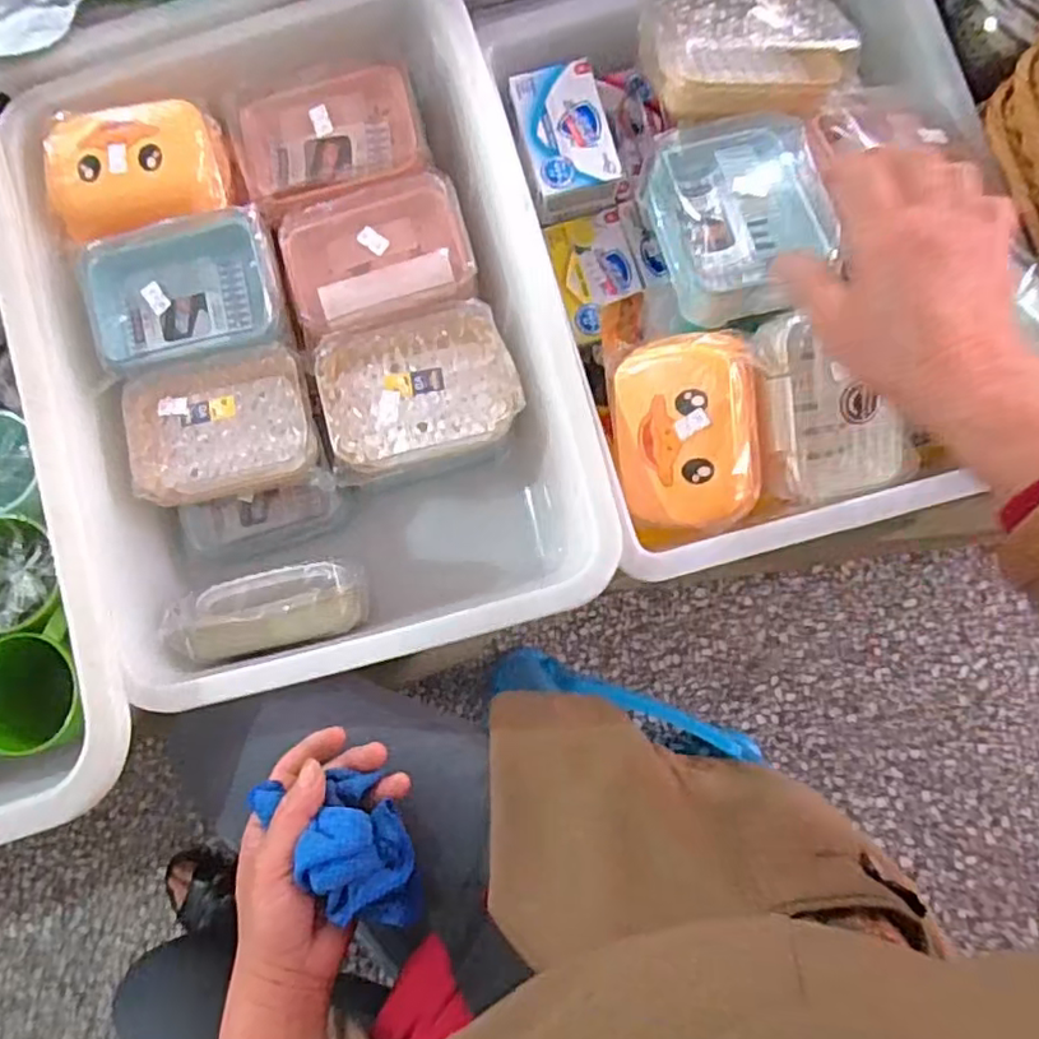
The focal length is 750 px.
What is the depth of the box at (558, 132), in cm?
55.8
